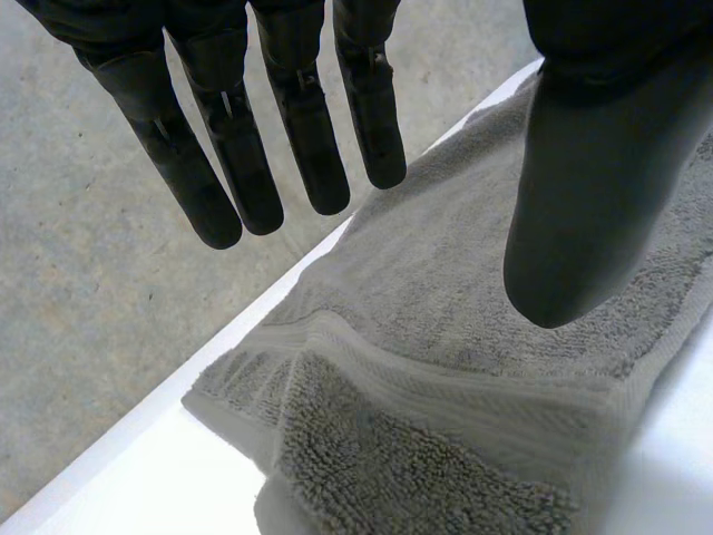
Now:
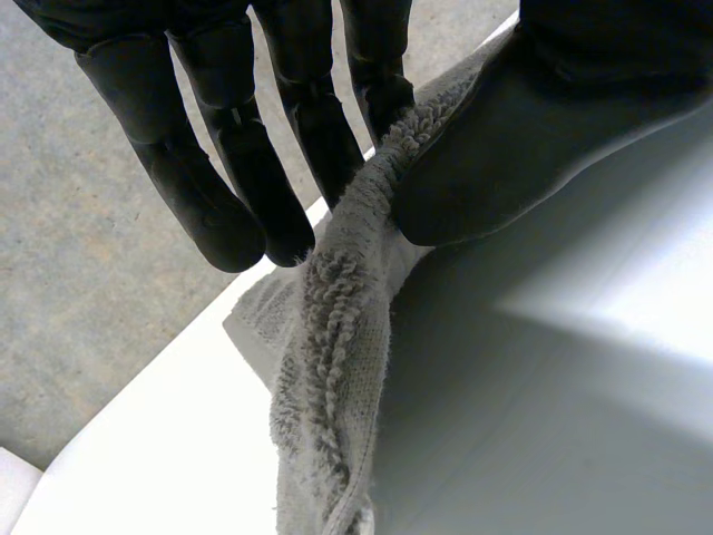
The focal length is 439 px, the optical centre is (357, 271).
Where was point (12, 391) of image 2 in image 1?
out of view
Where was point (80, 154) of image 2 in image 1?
[44, 224]
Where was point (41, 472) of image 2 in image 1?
out of view
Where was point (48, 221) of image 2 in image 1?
[0, 289]
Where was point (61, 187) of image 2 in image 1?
[19, 256]
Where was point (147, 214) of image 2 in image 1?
[107, 286]
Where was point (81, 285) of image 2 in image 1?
[26, 359]
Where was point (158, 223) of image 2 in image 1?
[118, 295]
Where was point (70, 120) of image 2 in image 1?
[39, 192]
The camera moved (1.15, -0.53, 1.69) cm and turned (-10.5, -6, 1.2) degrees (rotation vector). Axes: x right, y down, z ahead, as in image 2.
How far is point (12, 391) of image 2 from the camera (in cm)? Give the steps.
Same point in image 1: out of view, so can't triangulate
Depth by eye ~ 54.3 cm
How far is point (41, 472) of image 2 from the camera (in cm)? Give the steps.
Same point in image 1: out of view, so can't triangulate
Depth by eye ~ 54.4 cm
